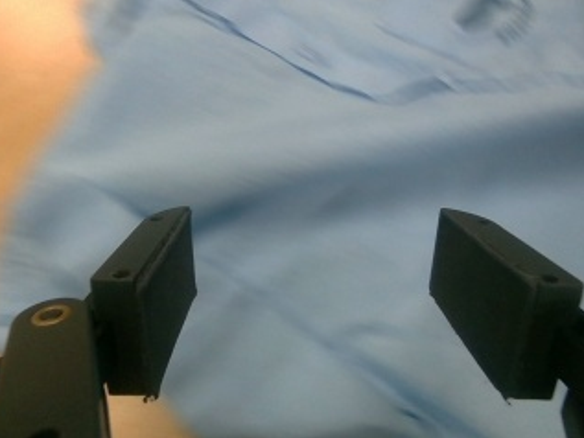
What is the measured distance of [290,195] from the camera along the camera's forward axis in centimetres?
17.1

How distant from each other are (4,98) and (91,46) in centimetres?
4.9

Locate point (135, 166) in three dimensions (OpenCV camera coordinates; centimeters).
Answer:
(-6.9, -2.3, 17.4)

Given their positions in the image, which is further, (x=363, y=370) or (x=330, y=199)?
(x=330, y=199)

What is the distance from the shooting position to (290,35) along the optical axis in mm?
209

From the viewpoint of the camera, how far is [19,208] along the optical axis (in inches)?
6.43

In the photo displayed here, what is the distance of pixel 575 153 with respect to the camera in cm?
18.7

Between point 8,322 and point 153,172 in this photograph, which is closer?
point 8,322

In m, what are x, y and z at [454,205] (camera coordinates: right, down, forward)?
(0.069, -0.006, 0.173)

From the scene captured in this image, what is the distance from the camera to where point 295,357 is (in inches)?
5.71

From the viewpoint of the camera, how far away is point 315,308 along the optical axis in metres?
0.15

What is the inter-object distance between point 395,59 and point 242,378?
168 mm

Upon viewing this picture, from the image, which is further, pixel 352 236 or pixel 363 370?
pixel 352 236

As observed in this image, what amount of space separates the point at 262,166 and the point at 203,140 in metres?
0.03

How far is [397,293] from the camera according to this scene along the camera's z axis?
15.6 centimetres

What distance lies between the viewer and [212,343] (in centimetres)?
14.6

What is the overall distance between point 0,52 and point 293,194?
168 millimetres

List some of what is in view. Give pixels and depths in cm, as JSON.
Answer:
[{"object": "blue cloth", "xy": [330, 183], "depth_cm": 17.5}]
